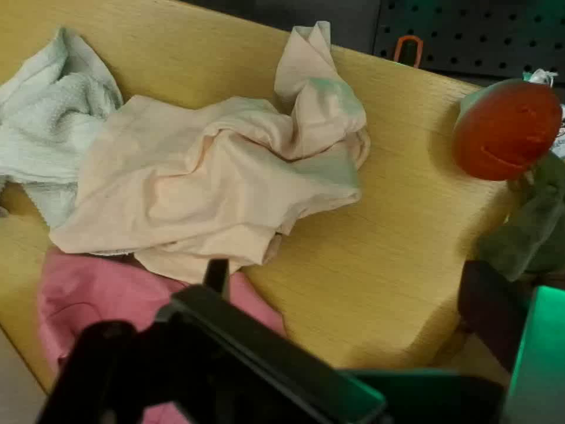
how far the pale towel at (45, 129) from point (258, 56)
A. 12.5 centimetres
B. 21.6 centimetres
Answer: B
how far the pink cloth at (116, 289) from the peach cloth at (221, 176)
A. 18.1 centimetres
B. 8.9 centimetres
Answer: A
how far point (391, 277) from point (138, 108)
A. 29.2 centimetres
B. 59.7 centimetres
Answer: A
